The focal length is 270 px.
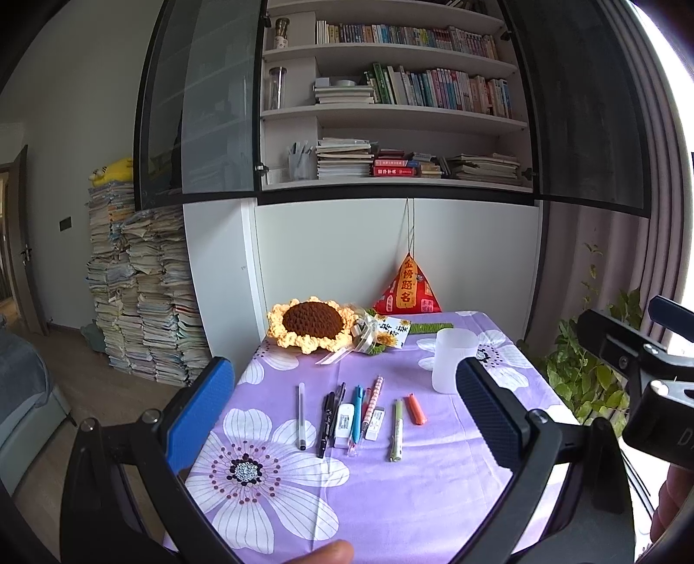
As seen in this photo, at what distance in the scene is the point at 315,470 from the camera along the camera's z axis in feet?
0.90

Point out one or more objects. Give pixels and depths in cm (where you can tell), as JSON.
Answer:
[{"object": "clear gel pen", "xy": [301, 415]}, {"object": "red triangular pouch", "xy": [407, 288], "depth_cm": 76.4}, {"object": "purple floral tablecloth", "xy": [390, 498], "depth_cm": 23.2}, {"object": "white correction tape", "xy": [343, 424], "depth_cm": 33.8}, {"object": "green pen", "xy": [397, 429], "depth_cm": 33.4}, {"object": "pink checked pen", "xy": [372, 401], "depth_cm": 39.3}]

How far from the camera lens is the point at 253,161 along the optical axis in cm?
77.5

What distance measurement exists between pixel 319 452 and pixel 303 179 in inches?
30.73

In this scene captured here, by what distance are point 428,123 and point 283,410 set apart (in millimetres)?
1087

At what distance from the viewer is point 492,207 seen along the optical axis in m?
0.81

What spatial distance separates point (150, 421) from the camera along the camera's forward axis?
0.191ft

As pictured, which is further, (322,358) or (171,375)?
(171,375)

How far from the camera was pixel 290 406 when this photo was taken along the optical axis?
39.4cm

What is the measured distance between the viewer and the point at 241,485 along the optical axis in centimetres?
24.2

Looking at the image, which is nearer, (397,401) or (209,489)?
(209,489)

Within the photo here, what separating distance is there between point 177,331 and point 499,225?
138.9cm

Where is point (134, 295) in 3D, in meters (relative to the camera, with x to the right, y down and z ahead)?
(-1.031, 0.059, 0.975)

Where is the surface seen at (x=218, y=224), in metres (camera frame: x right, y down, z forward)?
(-0.418, -0.191, 0.771)

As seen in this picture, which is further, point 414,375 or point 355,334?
point 355,334

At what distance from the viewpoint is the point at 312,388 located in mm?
440

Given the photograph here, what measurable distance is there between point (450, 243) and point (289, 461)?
0.79 m

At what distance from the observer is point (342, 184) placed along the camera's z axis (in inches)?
32.06
